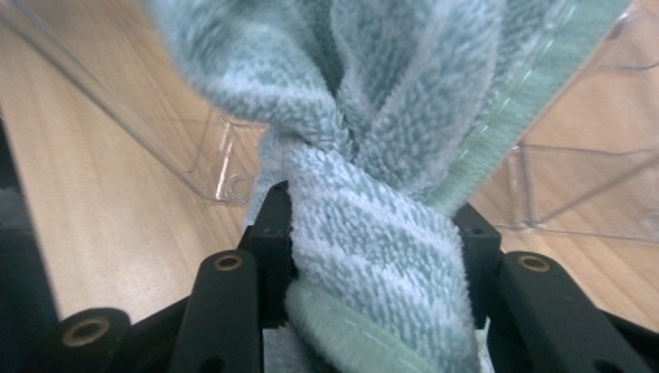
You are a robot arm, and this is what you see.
[INFO] farther target (point (x=502, y=132), point (x=103, y=199)): point (x=103, y=199)
[INFO] range to point (x=257, y=249): 7.5 centimetres
[INFO] nearer the camera, point (x=515, y=45) or point (x=610, y=254): point (x=515, y=45)
